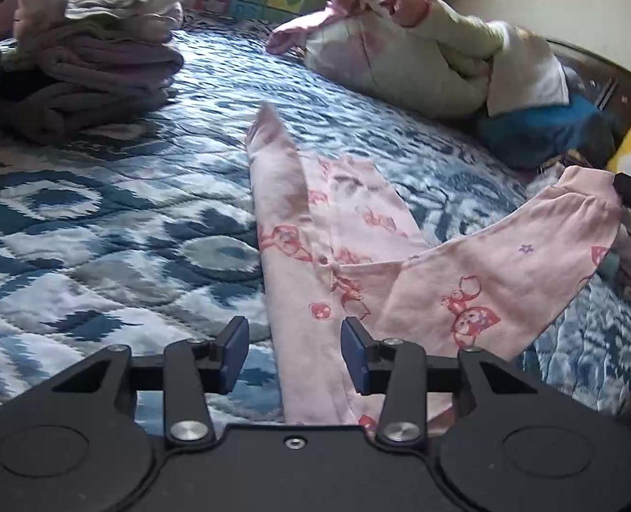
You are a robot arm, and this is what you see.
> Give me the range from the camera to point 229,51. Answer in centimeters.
92.8 centimeters
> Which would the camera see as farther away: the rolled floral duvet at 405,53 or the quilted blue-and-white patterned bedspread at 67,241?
the rolled floral duvet
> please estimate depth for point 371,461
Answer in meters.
0.056 meters
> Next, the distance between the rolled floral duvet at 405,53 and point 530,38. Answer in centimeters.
52.9 centimeters
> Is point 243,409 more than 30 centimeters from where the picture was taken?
no
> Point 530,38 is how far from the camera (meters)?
0.907 meters
